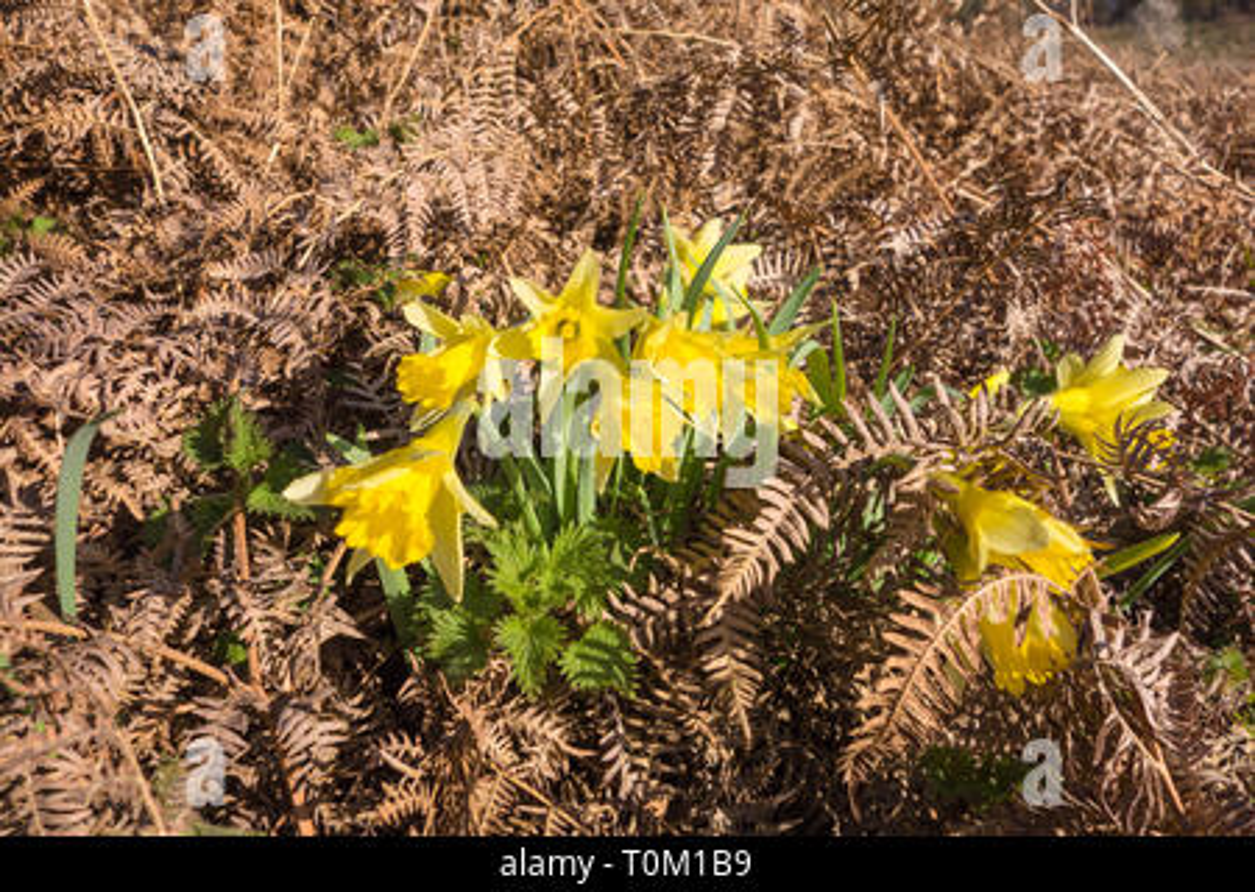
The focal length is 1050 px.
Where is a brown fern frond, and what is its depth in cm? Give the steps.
Pixel: (932, 667)
Edges: (843, 773), (1010, 575)
Size in the image = √((1010 - 843)² + (773 - 575)²) = 259 px
True size ≈ 8.5 cm
Depth = focal length × true size / size in the image = 1050 × 8.5 / 259 = 34.5 cm
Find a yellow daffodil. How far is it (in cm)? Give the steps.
Pixel: (402, 503)
Edges: (285, 491), (486, 511)
Size in the image = √((486 - 285)² + (511 - 491)²) = 202 px
True size ≈ 6.8 cm
Depth = focal length × true size / size in the image = 1050 × 6.8 / 202 = 35.3 cm
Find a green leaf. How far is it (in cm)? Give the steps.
Pixel: (71, 511)
Edges: (62, 614), (87, 422)
Size in the image = √((87 - 62)² + (614 - 422)²) = 194 px
True size ≈ 6.6 cm
Depth = focal length × true size / size in the image = 1050 × 6.6 / 194 = 35.7 cm
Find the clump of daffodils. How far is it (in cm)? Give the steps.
Pixel: (581, 333)
Edges: (291, 500), (804, 333)
Size in the image = √((804 - 291)² + (500 - 333)²) = 539 px
True size ≈ 18.2 cm
Depth = focal length × true size / size in the image = 1050 × 18.2 / 539 = 35.5 cm
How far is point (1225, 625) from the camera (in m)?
0.47
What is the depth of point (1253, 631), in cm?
47.5
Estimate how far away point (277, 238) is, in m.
0.52
